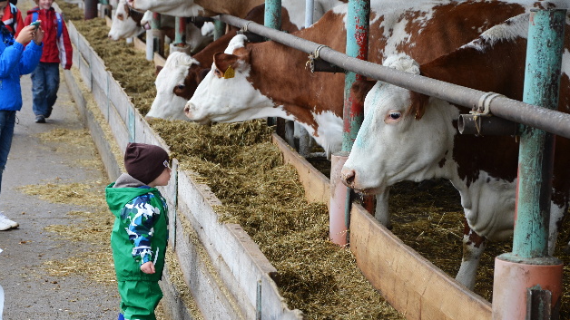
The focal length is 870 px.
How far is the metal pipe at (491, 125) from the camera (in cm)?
272.5
